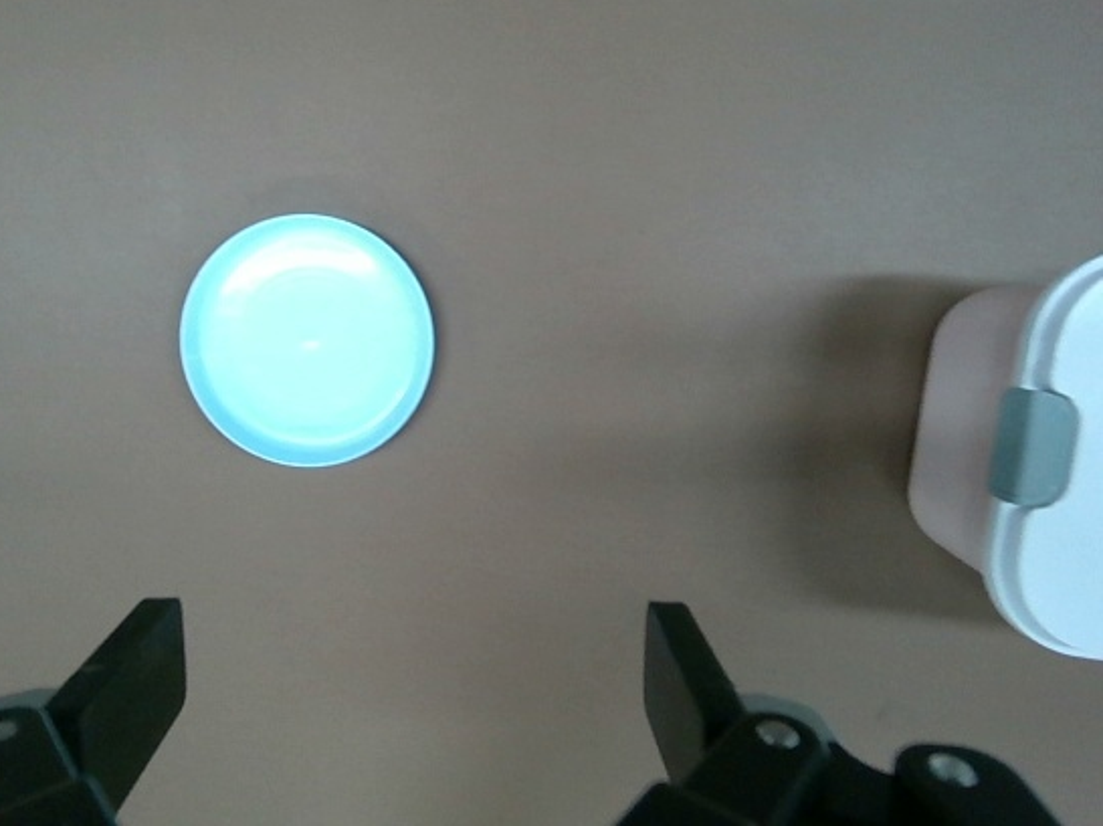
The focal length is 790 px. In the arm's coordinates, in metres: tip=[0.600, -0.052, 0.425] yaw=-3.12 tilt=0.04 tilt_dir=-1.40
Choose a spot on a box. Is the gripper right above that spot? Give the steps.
Box: at (1043, 544)
Spot straight below the gripper: (454, 405)
Gap right in the image ≈ 0.334 m
Gap up in the image ≈ -0.067 m
Image right, in the arm's axes = (cos(yaw), sin(yaw)) = (cos(-3.12), sin(-3.12)) = (-1.000, -0.022)
Image up, in the arm's axes = (-sin(yaw), cos(yaw)) = (0.022, -1.000)
Move = gap right × image right + gap up × image up = 0.334 × (-1.000, -0.022) + (-0.067) × (0.022, -1.000) = (-0.335, 0.060) m
Goal = tip + move = (0.600, -0.052) + (-0.335, 0.060) = (0.265, 0.008) m
Distance to move = √((-0.335)² + 0.060²) = 0.340 m
Lined up (within 0.02 m)? 0.340 ≥ 0.02, so no
